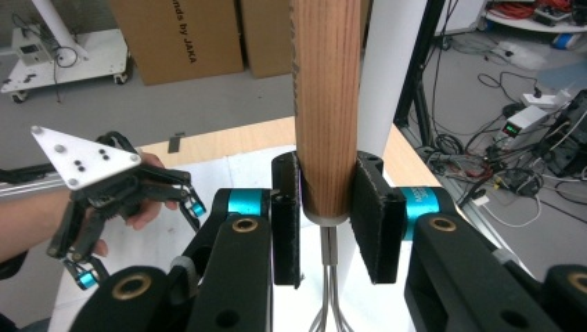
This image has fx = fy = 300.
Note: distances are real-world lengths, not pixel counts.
How far is pixel column 67, row 307 located from pixel column 188, row 75? -> Roughly 1.74 m.
Tell me the distance from the viewpoint to pixel column 188, row 75. -> Roughly 1.90 m.
Of pixel column 44, row 98 and pixel column 129, row 161, which one is farther from the camera? -> Pixel column 44, row 98.
I need to know which of pixel column 68, row 72 and pixel column 291, row 217 is farther from the camera. -> Pixel column 68, row 72.
Would you say pixel column 524, row 144 or pixel column 67, row 307 is farther from the camera? -> Pixel column 524, row 144.
Can you measure pixel column 68, row 72 to pixel column 129, row 161? -> Roughly 2.05 m.
Taking depth into account, what's the distance between pixel column 44, row 98 and pixel column 524, row 144? -> Roughly 2.62 m.
